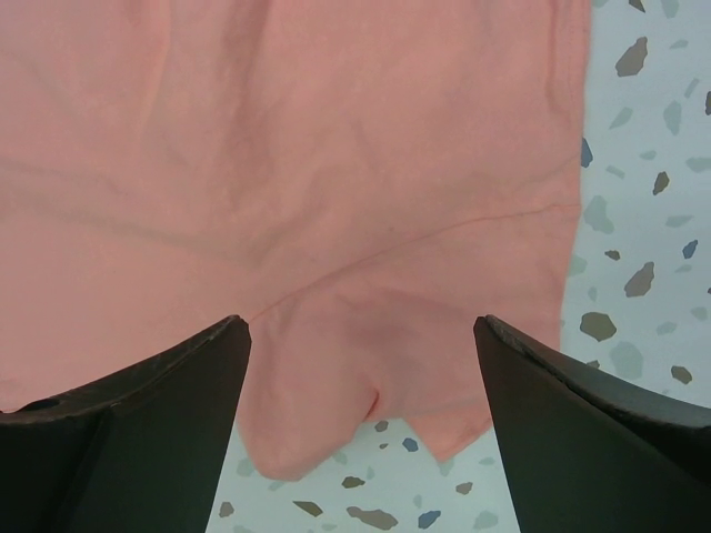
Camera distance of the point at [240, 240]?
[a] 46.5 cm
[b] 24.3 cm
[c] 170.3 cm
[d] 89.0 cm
b

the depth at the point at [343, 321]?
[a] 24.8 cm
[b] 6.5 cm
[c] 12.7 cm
a

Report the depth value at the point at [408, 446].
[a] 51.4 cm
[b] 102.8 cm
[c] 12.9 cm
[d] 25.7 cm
d

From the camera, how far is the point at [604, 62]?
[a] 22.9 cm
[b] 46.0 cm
a

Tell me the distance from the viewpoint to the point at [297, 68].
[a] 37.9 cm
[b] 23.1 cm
b

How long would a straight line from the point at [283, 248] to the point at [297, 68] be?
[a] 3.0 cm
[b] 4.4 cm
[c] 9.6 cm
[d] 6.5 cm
c

